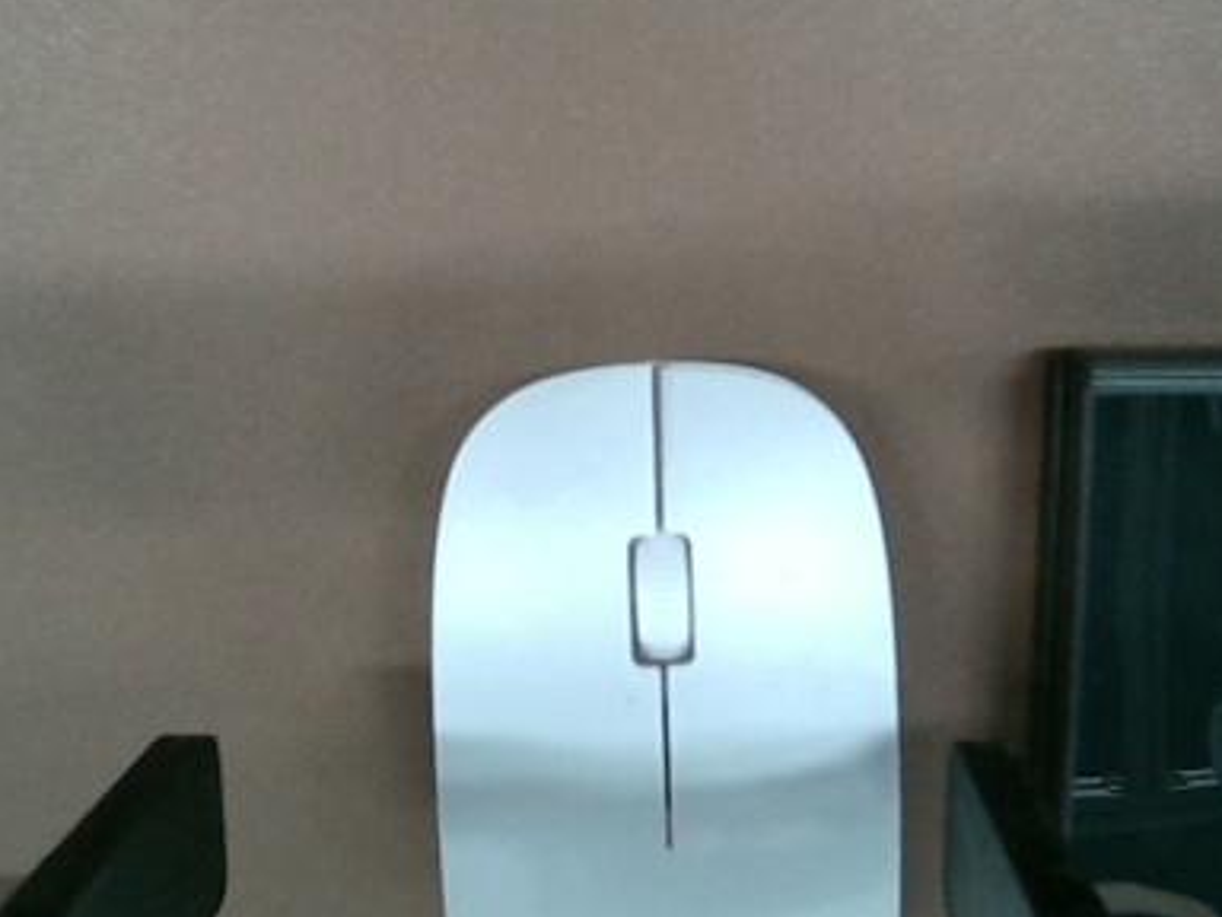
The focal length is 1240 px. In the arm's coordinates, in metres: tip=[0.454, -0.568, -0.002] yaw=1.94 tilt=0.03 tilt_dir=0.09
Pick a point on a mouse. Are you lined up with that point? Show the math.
Mouse: at (663, 581)
Spot straight below the gripper: (585, 814)
Gap right in the picture ~ 0.011 m
Gap up in the picture ~ 0.037 m
Picture right, in the arm's axes = (cos(yaw), sin(yaw)) = (cos(1.94), sin(1.94)) = (-0.361, 0.933)
Picture up, in the arm's axes = (-sin(yaw), cos(yaw)) = (-0.933, -0.361)
Move = gap right * picture right + gap up * picture up = 0.011 * (-0.361, 0.933) + 0.037 * (-0.933, -0.361) = (-0.038, -0.003) m
New position = tip + move = (0.454, -0.568) + (-0.038, -0.003) = (0.416, -0.571) m
Distance to move = sqrt((-0.038)**2 + (-0.003)**2) = 0.038 m
Lined up (within 0.02 m)? 0.038 >= 0.02, so no
